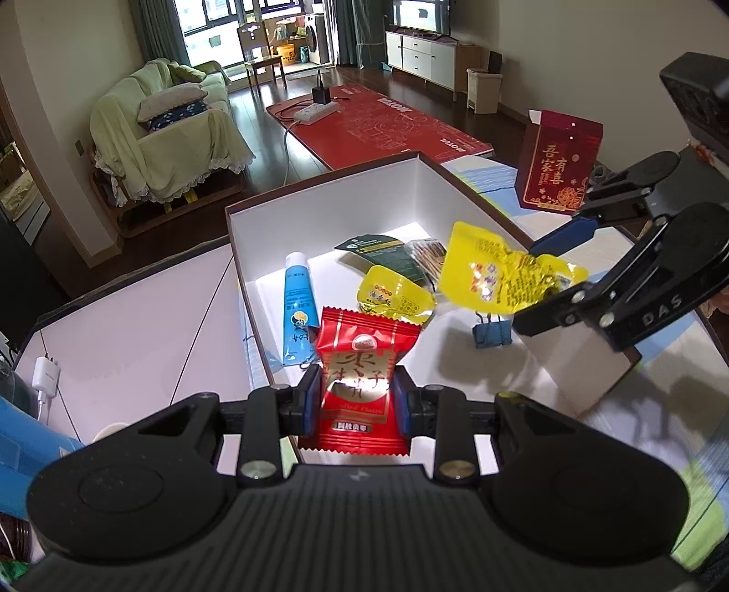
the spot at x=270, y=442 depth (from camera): 71 millimetres
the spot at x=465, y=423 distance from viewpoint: 81 millimetres
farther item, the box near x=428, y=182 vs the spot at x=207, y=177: the spot at x=207, y=177
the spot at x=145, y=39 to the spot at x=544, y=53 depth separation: 748 millimetres
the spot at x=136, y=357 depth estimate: 367 millimetres
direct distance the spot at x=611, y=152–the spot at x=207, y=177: 2750 millimetres
